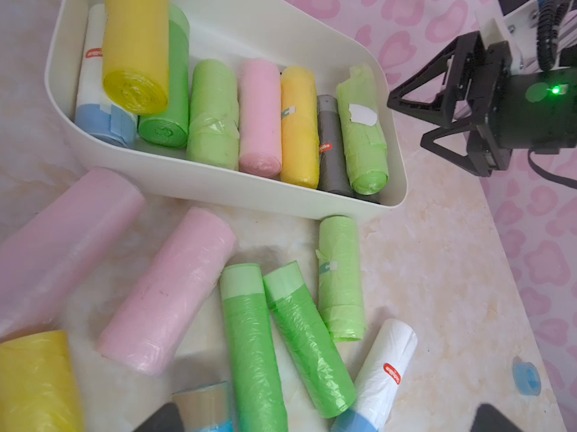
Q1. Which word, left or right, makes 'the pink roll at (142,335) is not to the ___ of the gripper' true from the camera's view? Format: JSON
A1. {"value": "right"}

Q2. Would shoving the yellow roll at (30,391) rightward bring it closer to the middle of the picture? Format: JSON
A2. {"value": "yes"}

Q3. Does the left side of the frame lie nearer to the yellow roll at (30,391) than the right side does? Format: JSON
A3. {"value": "yes"}

